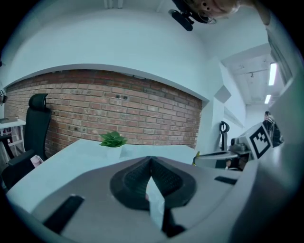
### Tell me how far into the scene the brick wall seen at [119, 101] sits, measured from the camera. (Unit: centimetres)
Around 60.9 cm.

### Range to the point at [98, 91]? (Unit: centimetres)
53.7 cm.

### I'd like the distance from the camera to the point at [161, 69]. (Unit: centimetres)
Estimated at 57.3 cm.

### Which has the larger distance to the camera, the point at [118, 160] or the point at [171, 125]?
It would be the point at [171, 125].

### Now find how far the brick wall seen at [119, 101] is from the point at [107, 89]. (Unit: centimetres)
The distance is about 16.2 cm.

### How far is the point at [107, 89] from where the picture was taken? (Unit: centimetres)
Roughly 56.5 cm from the viewpoint.

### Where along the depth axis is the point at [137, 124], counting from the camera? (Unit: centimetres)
Depth: 67.9 cm.

